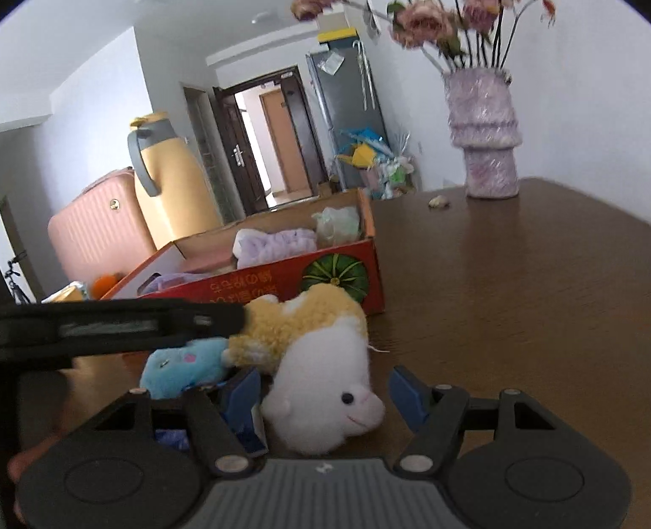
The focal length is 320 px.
**I want to know how far the surface at column 264, row 124 is from the camera. Give it in millimeters.**
4695 millimeters

**what is distance of the surface at column 368, row 407 to the camera
Give it in millimeters.**
149 millimeters

**Estimate depth: the surface at column 338, row 326. Give it in millimeters.**
189 millimeters

**Work out how far the surface at column 434, row 80 is from the camera's viewpoint. Give it in millimeters.**
1199 millimeters

**Does the surface at column 325, row 154 appear closer to the camera than the surface at column 447, row 75 in this picture? (Y/N)**
N

**Report the point-to-point distance between the surface at column 325, row 154 and the surface at column 264, row 124. Give it in millimeters.**
1201 millimeters

**Let me know the depth of the surface at column 127, row 70. Give it in millimeters.**
2138 millimeters

